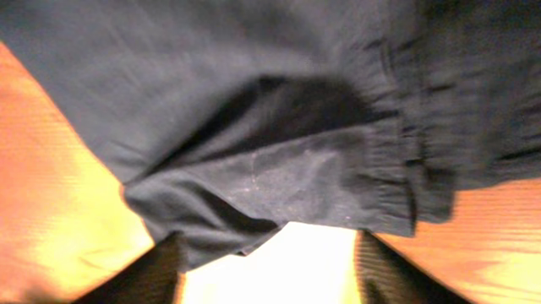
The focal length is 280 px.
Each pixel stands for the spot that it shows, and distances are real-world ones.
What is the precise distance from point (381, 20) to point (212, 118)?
0.111 metres

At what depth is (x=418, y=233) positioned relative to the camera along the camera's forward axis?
237mm

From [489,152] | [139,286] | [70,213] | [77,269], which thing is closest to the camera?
[139,286]

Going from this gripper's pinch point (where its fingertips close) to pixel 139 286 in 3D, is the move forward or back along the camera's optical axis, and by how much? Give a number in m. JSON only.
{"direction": "back", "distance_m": 0.026}

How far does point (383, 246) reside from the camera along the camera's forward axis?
0.268 ft

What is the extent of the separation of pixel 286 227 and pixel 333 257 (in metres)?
0.062

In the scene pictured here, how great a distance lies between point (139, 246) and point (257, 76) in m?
0.248

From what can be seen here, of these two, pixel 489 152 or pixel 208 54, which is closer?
pixel 208 54

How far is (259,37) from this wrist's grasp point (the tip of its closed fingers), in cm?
10.7

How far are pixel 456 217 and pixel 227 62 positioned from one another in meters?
0.213

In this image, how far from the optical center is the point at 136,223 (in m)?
0.276

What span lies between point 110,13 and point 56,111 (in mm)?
102

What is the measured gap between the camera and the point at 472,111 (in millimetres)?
159

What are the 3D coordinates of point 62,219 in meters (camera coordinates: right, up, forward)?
(-0.221, -0.075, 0.292)

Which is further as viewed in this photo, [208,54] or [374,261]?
[208,54]

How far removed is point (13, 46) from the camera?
0.577 ft

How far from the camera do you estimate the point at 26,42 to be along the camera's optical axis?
6.81 inches

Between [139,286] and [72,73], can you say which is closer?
[139,286]

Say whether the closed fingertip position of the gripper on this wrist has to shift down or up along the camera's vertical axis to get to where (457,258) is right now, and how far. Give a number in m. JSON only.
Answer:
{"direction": "down", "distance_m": 0.065}

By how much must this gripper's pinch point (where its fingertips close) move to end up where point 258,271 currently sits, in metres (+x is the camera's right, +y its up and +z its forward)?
(-0.010, -0.100, 0.210)

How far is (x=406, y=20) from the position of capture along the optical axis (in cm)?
13.3

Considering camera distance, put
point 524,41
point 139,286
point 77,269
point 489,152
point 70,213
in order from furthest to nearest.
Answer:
1. point 77,269
2. point 70,213
3. point 489,152
4. point 524,41
5. point 139,286

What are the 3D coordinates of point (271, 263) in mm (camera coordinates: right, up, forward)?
(4, -120, 291)

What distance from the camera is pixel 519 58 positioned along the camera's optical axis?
0.141 meters

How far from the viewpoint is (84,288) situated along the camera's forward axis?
39.0cm

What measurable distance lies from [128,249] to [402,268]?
1.046ft

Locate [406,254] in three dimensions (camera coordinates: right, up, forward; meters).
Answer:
(0.130, -0.098, 0.256)
